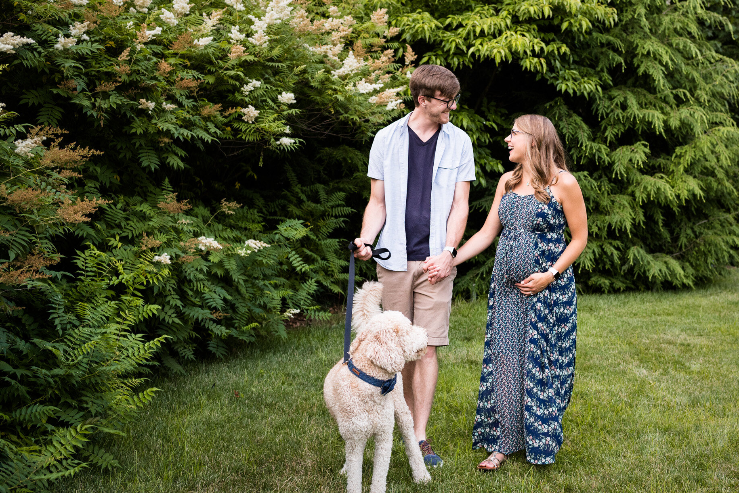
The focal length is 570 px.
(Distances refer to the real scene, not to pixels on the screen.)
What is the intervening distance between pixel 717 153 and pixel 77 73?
9368 mm

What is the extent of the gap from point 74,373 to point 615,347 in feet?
17.5

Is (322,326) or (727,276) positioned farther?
(727,276)

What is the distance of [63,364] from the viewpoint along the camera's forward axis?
3324 millimetres

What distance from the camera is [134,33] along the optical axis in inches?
174

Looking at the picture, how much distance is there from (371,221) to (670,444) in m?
2.57

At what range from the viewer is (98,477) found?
331 centimetres

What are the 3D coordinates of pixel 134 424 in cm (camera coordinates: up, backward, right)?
(-124, -402, -163)

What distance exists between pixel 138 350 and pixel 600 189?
24.3 feet

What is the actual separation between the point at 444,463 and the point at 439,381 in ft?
4.84

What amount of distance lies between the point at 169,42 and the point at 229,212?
155 cm

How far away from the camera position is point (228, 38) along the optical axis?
518cm

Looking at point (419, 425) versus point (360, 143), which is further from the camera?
point (360, 143)

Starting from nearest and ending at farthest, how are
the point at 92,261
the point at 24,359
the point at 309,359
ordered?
1. the point at 24,359
2. the point at 92,261
3. the point at 309,359

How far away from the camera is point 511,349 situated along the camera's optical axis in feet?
11.8

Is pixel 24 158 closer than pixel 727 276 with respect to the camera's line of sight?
Yes

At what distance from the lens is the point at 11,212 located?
10.8 feet

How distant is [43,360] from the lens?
337cm

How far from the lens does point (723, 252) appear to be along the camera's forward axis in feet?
30.6

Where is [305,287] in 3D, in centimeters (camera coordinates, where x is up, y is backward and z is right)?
(-43, -604, -67)

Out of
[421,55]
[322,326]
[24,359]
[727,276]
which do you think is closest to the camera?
[24,359]

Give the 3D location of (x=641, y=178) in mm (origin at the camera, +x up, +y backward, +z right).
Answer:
(1035, -8716, 4158)

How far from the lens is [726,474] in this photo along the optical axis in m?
3.48
